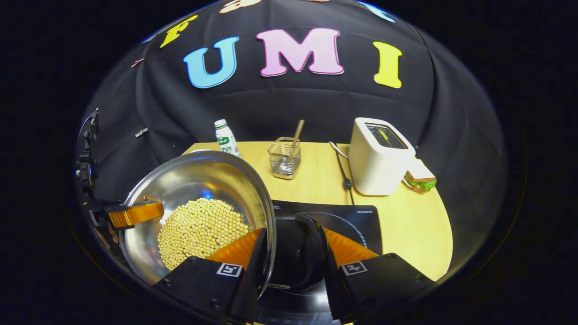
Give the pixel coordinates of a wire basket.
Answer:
(284, 157)

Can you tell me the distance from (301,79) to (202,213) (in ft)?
2.145

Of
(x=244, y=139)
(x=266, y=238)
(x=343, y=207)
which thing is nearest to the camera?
(x=266, y=238)

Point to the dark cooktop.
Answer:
(357, 221)

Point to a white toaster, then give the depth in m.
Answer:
(376, 155), 0.268 m

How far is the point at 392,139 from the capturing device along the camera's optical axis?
29.7 centimetres

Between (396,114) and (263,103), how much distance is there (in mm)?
691

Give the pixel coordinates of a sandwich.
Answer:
(419,176)

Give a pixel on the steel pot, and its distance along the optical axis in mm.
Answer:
(212, 181), 203 mm

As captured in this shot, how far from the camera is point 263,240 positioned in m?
0.107

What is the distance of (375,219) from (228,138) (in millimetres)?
476

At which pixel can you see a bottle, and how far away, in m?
[226,138], 0.422 m

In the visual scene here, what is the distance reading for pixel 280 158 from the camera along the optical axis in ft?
1.347

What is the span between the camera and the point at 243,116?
2.254ft

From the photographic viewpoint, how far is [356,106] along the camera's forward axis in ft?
1.894

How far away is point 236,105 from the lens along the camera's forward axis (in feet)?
2.116

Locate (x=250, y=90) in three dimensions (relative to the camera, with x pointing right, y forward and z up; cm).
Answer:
(-18.8, 58.4, 41.6)

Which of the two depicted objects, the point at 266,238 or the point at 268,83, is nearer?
the point at 266,238

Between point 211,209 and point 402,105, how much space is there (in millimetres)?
889

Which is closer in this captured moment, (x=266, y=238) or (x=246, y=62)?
(x=266, y=238)

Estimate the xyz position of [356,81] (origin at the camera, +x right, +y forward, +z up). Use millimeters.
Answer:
(301, 490, 437)

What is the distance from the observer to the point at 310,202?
366mm

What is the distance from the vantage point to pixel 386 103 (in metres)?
0.531
